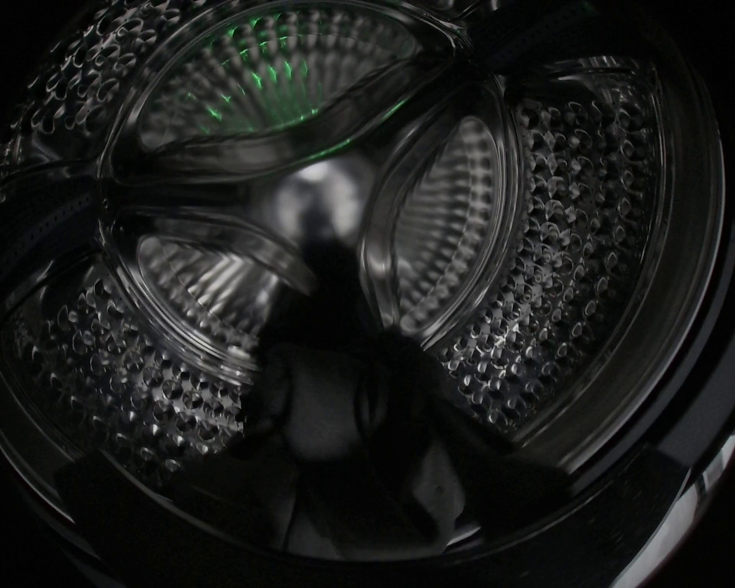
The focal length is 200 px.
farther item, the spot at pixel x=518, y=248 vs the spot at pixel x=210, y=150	The spot at pixel x=518, y=248
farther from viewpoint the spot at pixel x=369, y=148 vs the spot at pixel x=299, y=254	The spot at pixel x=299, y=254
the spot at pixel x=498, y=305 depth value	9.7 inches
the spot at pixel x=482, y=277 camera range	10.5 inches
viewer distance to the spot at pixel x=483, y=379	8.8 inches
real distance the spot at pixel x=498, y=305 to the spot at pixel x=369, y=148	9.8 inches
